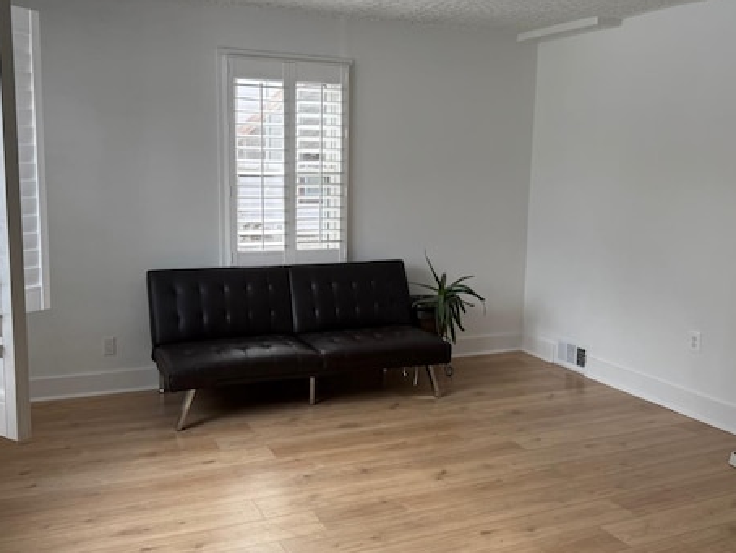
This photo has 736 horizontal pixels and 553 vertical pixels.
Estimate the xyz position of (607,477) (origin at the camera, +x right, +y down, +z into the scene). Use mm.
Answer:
(1152, 969, 3527)

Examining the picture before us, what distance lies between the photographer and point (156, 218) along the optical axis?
4.59 m

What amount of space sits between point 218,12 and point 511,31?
7.07 feet

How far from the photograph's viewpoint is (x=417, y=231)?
5.37 metres

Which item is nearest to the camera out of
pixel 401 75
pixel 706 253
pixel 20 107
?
pixel 20 107

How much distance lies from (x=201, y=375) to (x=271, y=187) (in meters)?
1.47

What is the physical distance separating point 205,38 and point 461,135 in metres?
1.96

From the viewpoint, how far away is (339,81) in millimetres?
4943

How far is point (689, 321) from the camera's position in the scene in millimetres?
4384

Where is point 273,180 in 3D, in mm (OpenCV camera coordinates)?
(-628, -633, 4833)

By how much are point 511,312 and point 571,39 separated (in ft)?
6.81

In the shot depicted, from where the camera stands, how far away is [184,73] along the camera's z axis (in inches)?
178

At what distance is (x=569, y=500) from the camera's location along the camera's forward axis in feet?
10.7

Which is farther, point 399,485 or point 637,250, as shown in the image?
point 637,250

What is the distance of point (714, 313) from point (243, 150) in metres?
3.02

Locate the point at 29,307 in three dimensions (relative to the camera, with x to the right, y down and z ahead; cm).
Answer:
(-153, 14, 329)

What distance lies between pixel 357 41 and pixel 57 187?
2.18 meters

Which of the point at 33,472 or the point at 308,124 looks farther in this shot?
the point at 308,124

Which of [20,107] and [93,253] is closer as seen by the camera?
[20,107]

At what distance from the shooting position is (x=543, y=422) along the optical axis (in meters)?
4.26

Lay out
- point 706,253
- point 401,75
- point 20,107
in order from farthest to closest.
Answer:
point 401,75 → point 706,253 → point 20,107

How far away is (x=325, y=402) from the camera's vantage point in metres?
4.50

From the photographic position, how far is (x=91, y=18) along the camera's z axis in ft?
14.0
